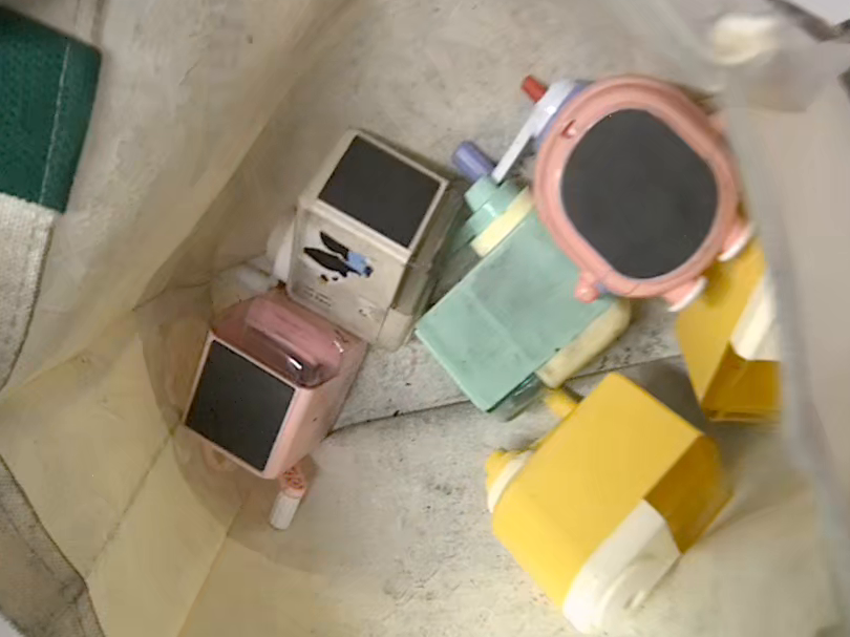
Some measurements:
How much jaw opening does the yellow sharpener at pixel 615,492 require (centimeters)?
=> About 8.3 centimeters.
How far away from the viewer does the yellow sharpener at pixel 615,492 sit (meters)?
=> I'd say 0.277 meters.
